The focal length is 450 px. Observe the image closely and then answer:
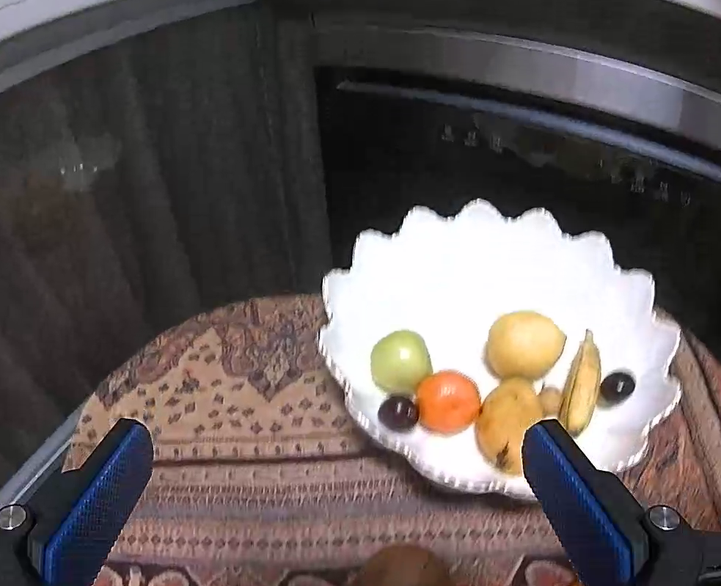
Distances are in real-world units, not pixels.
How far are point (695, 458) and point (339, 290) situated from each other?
33.4cm

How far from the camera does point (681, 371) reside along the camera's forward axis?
0.344m

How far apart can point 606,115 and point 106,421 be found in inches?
21.46

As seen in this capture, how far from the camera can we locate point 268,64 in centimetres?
49.3

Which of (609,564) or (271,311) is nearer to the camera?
(609,564)

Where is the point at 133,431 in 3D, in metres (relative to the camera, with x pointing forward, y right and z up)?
(0.094, -0.054, -0.033)

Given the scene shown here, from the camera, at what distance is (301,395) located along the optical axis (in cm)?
35.5

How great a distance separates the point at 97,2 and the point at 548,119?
0.431 m

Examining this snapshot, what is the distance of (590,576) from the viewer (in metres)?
0.068

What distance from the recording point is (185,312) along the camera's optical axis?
0.507 meters

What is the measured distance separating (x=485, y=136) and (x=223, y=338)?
342mm

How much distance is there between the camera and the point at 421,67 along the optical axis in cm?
44.0

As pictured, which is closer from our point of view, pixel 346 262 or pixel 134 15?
pixel 134 15

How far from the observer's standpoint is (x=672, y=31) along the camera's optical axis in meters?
0.283

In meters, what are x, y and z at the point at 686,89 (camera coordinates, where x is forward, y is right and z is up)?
(0.309, 0.307, 0.188)

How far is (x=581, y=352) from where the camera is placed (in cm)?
33.1

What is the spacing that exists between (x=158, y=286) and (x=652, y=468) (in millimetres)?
505

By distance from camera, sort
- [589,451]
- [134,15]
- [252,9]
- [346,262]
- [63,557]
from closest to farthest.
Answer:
1. [63,557]
2. [589,451]
3. [134,15]
4. [252,9]
5. [346,262]

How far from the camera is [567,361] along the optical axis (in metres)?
0.353

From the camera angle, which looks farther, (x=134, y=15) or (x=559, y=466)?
(x=134, y=15)

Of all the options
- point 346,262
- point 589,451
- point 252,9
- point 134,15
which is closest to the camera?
point 589,451

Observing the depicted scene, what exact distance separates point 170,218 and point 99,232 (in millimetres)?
90

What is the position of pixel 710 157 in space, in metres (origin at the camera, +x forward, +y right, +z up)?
(0.337, 0.353, 0.135)
